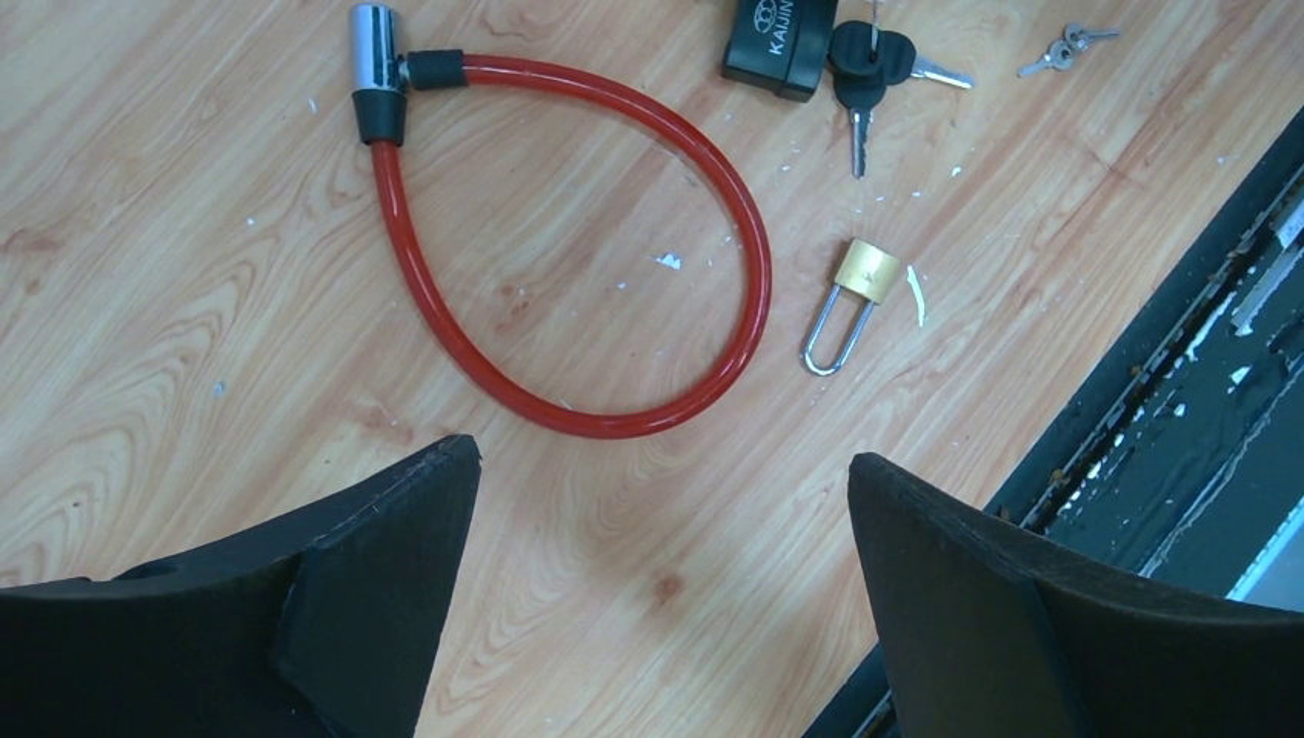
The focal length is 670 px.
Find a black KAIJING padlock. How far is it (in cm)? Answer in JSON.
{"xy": [775, 49], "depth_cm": 32.3}
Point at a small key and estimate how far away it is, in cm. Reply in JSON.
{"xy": [1057, 60], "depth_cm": 36.5}
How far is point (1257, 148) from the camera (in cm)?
38.4
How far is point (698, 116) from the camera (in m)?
0.345
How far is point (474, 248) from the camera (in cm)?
33.5
